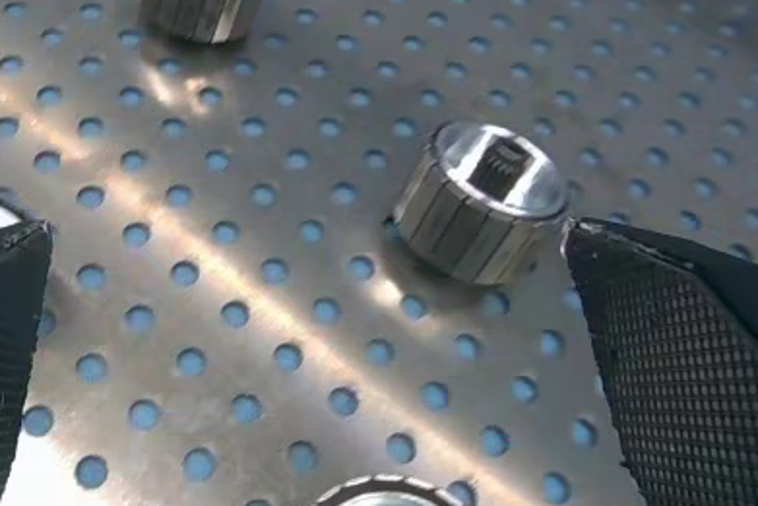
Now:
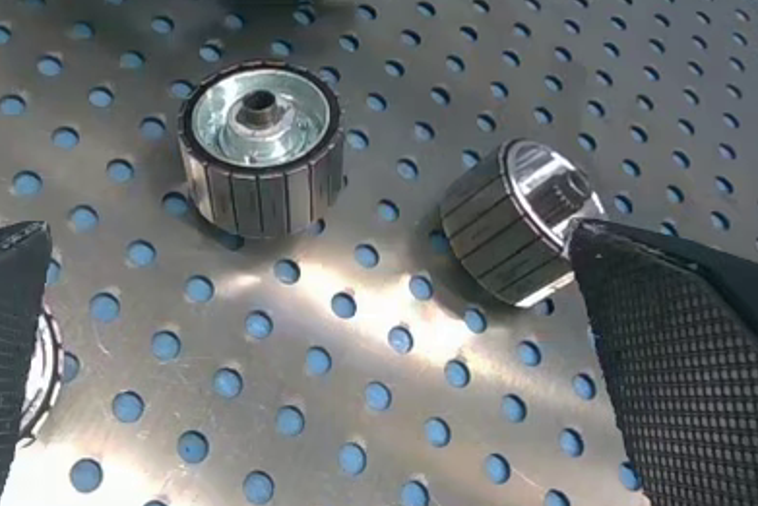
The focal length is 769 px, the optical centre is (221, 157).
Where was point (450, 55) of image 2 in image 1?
hidden
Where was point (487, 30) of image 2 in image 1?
hidden
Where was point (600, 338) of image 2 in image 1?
on the gripper
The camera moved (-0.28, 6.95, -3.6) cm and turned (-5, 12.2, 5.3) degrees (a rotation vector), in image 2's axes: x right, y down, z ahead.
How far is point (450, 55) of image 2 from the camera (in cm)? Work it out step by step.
Match in image 1: hidden, so can't triangulate
Depth by eye ≈ 25.8 cm
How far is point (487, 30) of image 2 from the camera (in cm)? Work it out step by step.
Match in image 1: hidden, so can't triangulate
Depth by eye ≈ 27.1 cm
